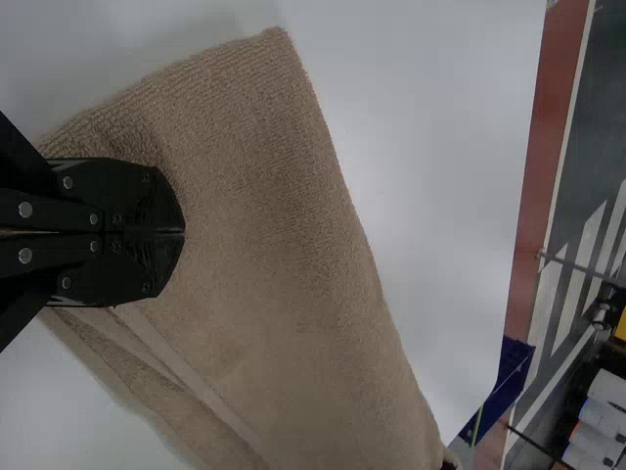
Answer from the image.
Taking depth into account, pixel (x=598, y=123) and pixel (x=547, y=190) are 83.2cm apart.
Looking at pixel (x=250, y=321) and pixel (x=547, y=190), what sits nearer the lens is pixel (x=250, y=321).
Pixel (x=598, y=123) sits 315.1cm from the camera.
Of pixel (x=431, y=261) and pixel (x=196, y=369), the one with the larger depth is pixel (x=431, y=261).
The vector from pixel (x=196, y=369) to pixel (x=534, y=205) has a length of 314.1cm.
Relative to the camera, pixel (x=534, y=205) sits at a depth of 286.1cm.
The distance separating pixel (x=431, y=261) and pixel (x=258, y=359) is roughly 24.1cm.
